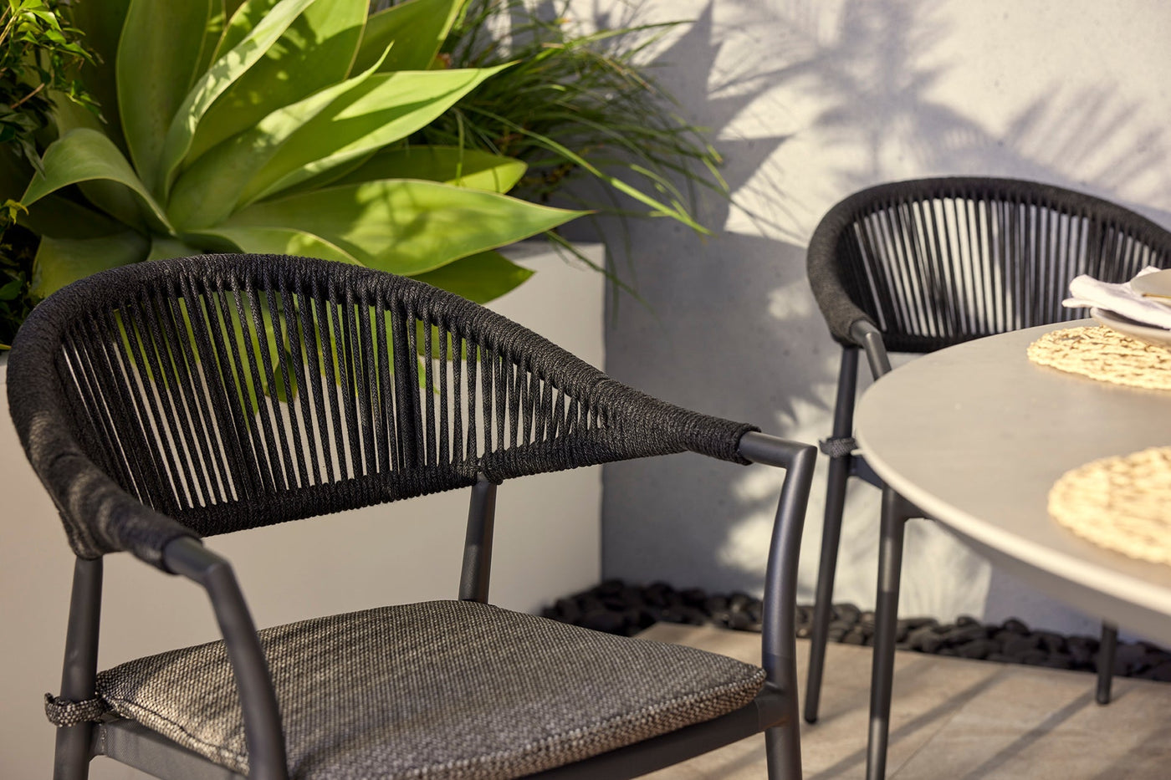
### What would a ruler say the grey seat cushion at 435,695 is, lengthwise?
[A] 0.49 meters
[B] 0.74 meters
[A] 0.49 meters

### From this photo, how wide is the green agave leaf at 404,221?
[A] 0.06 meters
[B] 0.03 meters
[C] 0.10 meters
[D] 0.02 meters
[C] 0.10 meters

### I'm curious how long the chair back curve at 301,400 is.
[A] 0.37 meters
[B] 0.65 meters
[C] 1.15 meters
[B] 0.65 meters

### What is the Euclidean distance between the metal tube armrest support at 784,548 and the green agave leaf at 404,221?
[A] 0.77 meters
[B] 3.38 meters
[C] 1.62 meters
[A] 0.77 meters

